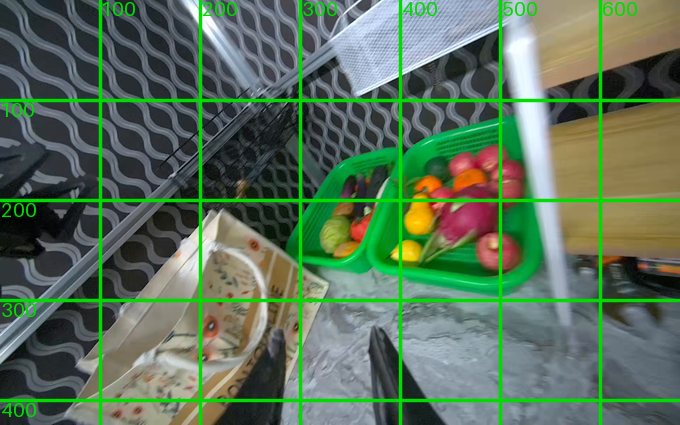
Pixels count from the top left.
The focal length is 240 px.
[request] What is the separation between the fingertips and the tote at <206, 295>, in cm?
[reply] around 34.7 cm
